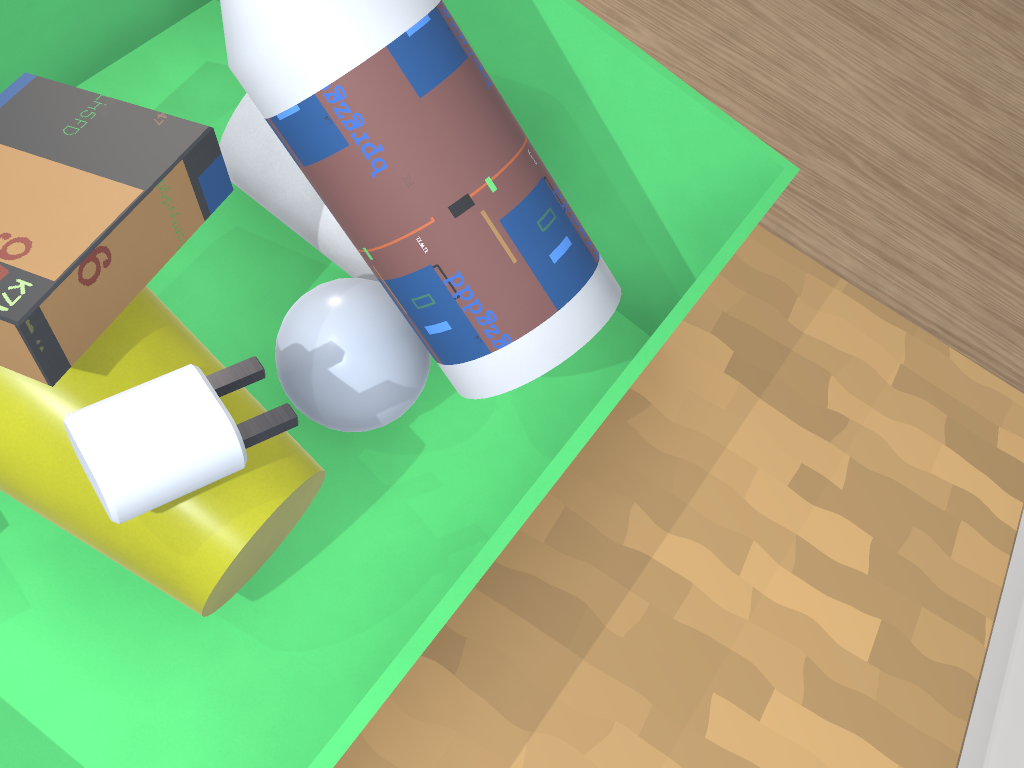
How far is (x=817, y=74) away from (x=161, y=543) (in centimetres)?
201.4

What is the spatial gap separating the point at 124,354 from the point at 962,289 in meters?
1.859

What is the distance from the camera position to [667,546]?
50.1cm

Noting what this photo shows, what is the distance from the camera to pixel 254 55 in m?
0.373

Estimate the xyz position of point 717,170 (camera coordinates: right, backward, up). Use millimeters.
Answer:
(78, -473, 81)

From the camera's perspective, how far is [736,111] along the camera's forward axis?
6.781 feet

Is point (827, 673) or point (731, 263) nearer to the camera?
point (827, 673)

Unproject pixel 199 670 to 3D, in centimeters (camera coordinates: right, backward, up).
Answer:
(-10.3, -41.3, -9.4)

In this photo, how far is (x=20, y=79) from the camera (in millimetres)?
390

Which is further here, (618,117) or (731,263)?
(731,263)

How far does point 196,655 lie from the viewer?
41.5 cm

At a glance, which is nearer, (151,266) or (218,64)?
(151,266)

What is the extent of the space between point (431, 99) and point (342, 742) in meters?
0.190

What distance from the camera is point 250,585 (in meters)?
0.434

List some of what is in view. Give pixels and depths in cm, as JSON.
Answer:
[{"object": "plug", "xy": [168, 437], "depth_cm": 34.5}, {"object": "ball", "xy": [350, 356], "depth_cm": 43.3}]

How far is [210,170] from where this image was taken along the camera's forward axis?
37.4cm

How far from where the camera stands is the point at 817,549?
52.5cm

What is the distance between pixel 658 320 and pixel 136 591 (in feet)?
0.803
